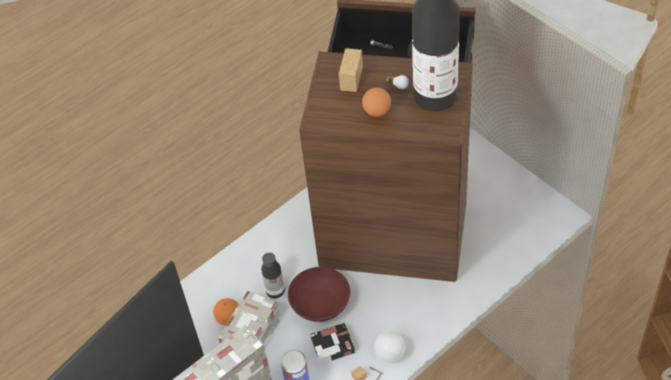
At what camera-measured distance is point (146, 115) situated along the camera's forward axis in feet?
13.59

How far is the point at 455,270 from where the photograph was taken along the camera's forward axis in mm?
2480

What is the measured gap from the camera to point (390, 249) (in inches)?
96.81

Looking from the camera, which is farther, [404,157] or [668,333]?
[668,333]

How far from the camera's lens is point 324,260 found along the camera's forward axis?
8.335 feet

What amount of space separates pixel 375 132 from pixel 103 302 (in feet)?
5.79

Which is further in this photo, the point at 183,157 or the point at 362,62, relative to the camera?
the point at 183,157

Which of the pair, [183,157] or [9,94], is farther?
[9,94]

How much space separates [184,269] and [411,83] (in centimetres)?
167.0

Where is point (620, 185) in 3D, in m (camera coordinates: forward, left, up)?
(3.794, -0.981, 0.015)

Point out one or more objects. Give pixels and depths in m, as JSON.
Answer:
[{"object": "box", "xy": [350, 70], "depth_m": 2.210}]

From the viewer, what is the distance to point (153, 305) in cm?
207.5

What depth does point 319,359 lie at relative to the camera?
7.876 ft

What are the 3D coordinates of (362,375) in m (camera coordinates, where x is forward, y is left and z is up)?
(2.362, -0.058, -0.397)

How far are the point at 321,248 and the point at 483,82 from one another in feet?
1.84

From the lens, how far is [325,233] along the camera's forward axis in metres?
2.45

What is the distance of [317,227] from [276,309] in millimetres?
202

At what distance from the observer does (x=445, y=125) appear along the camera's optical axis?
2.17 metres
